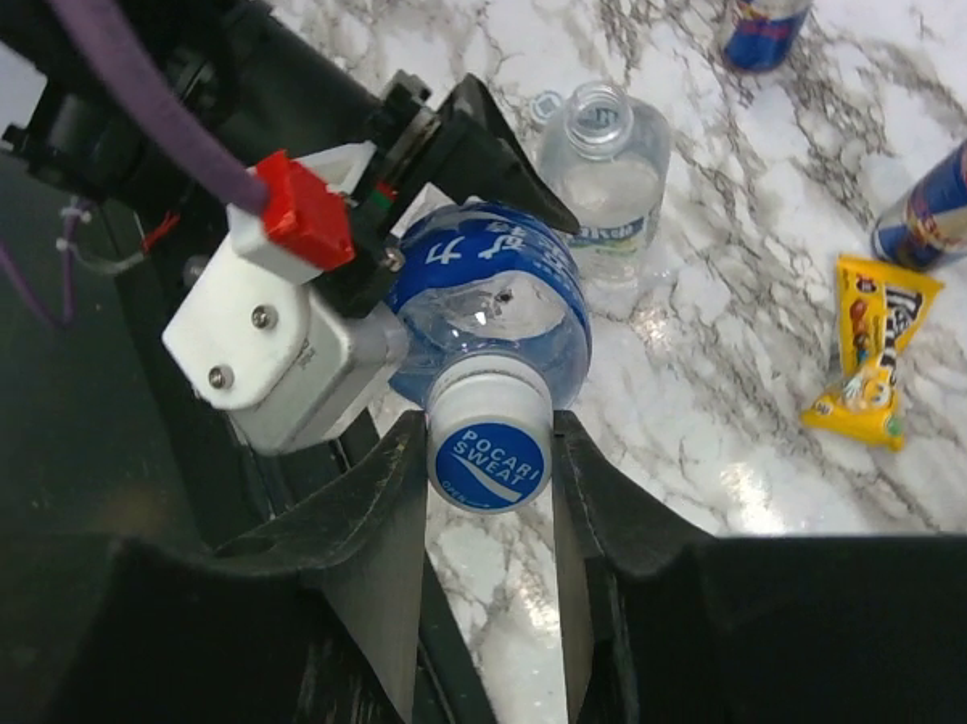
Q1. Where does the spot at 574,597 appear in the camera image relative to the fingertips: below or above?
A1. Below.

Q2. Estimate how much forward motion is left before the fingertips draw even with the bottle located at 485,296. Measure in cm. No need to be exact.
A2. 5 centimetres.

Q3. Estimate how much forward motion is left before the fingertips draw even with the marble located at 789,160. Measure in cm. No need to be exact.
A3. 31 centimetres.

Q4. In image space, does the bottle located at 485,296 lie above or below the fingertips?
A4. Above.

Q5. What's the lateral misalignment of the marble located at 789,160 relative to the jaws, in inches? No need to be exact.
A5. Right 8 inches.

